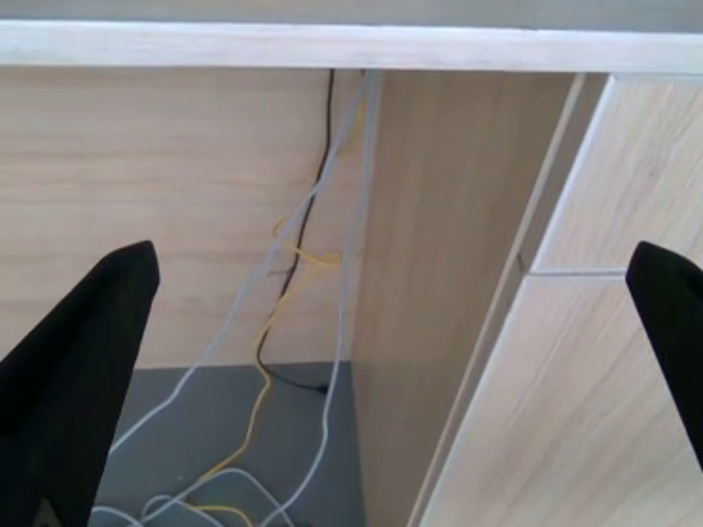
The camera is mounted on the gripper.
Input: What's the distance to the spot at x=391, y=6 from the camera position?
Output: around 263 millimetres
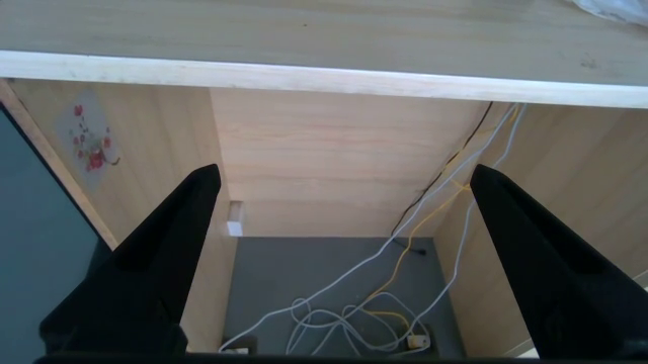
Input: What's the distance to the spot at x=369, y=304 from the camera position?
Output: around 1093 millimetres
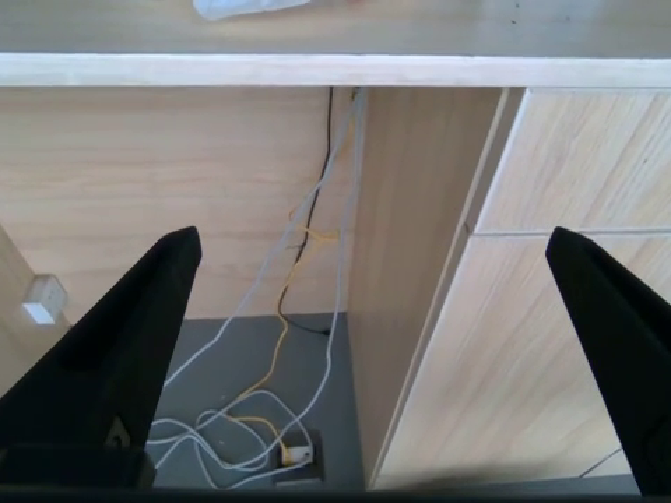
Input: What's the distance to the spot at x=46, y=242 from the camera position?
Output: around 1011 millimetres
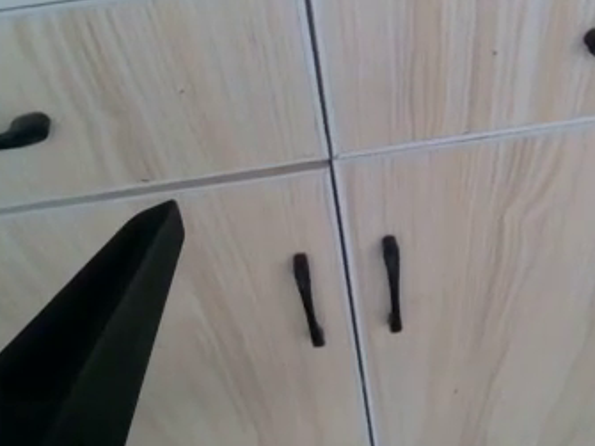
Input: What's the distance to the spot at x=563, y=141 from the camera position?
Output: around 429 millimetres
